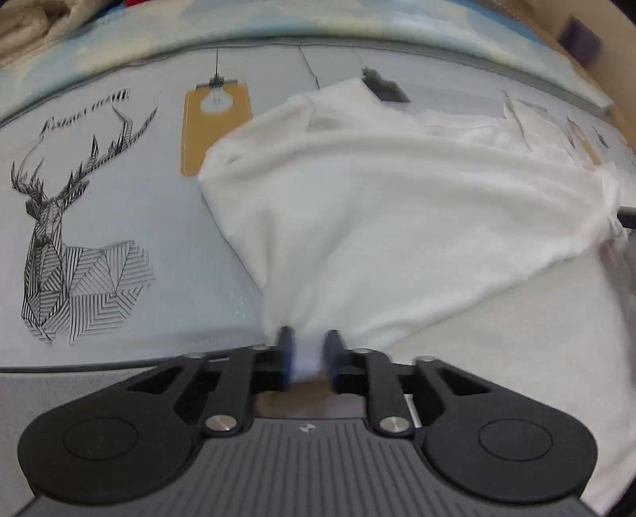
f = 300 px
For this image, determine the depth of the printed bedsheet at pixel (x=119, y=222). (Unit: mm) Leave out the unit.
180

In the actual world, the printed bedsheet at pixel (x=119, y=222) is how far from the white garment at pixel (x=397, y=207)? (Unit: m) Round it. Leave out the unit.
0.20

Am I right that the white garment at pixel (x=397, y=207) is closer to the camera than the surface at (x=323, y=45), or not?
yes

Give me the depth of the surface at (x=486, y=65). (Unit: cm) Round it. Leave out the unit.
35

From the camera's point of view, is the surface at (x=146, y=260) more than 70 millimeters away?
yes

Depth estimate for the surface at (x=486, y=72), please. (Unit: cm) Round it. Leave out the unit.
34

